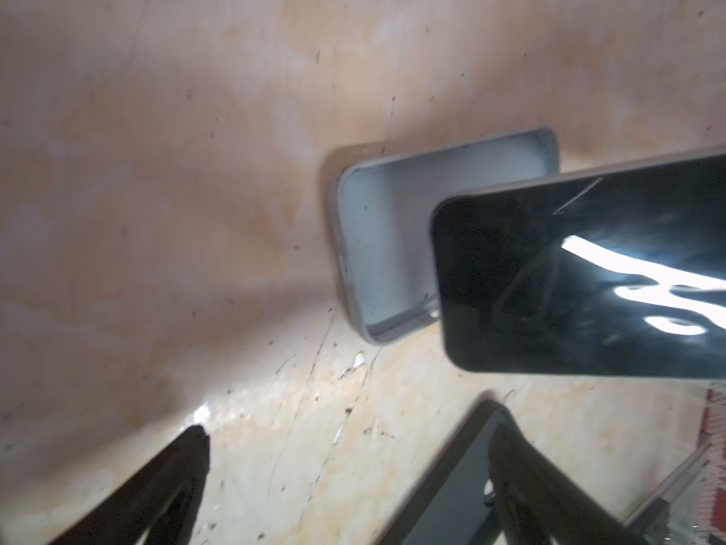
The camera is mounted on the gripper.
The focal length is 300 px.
in the picture how much farther away point x=710, y=333 is than point x=2, y=269
-> 23 mm.
Which is farther from the spot the photo was taken from, point x=87, y=238 or point x=405, y=101?
[A] point x=405, y=101 [B] point x=87, y=238
-> [A]
Is point x=465, y=473 farther from the camera than point x=274, y=39?
[A] Yes [B] No
-> [A]
what depth is point x=24, y=511 at
[A] 9 mm [B] 20 mm [C] 85 mm [D] 41 mm
-> [C]
Tell me how far it is between point x=24, y=511 and point x=405, y=101.
[A] 385 mm [B] 268 mm [C] 187 mm
-> [C]
